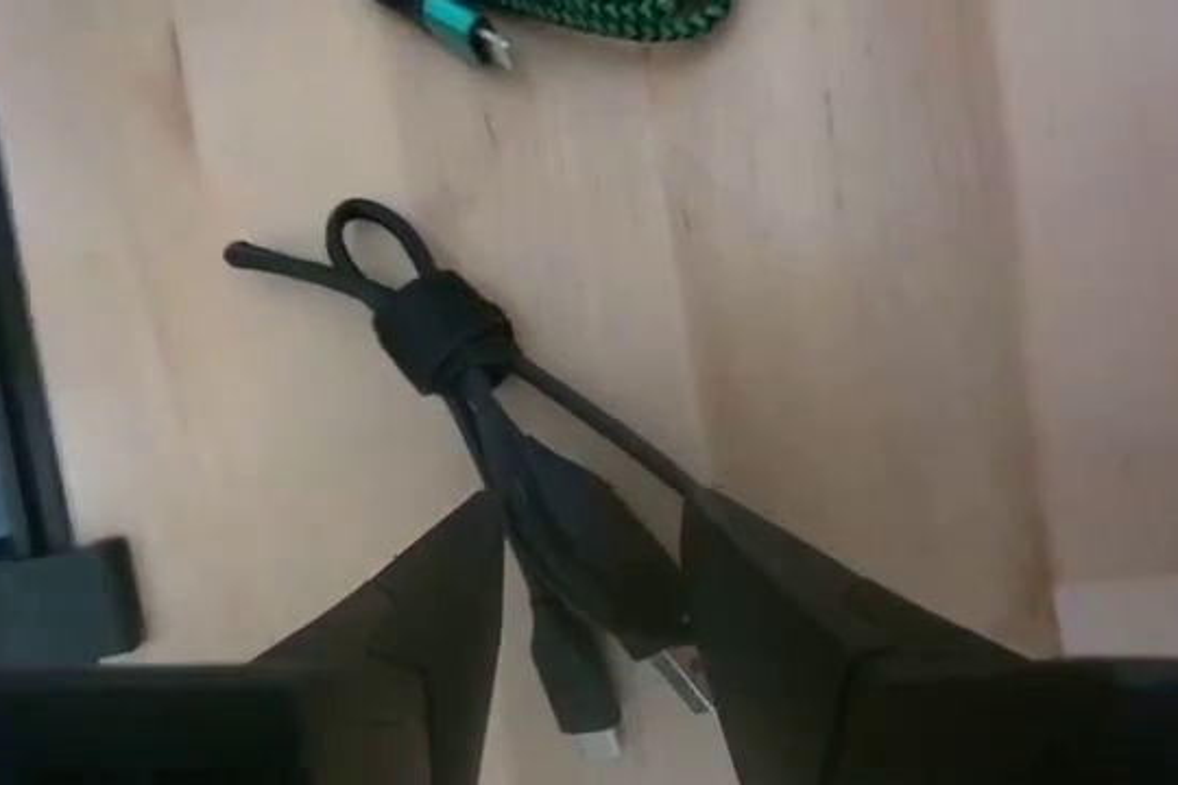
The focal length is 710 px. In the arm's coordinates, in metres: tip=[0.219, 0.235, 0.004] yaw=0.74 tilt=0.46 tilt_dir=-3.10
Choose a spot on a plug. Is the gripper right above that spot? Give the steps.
Plug: at (465, 44)
Spot straight below the gripper: (601, 515)
Offset right in the picture ≈ -0.026 m
Offset up in the picture ≈ 0.077 m
Picture right, in the arm's axes = (cos(yaw), sin(yaw)) = (cos(0.74), sin(0.74)) = (0.738, 0.674)
Picture up, in the arm's axes = (-sin(yaw), cos(yaw)) = (-0.674, 0.738)
Move = offset right * picture right + offset up * picture up = -0.026 * (0.738, 0.674) + 0.077 * (-0.674, 0.738) = (-0.071, 0.039) m
Target = tip + move = (0.219, 0.235) + (-0.071, 0.039) = (0.148, 0.274) m
Distance to move = sqrt((-0.071)^2 + 0.039^2) = 0.081 m
Lined up (within 0.02 m)? 0.081 >= 0.02, so no
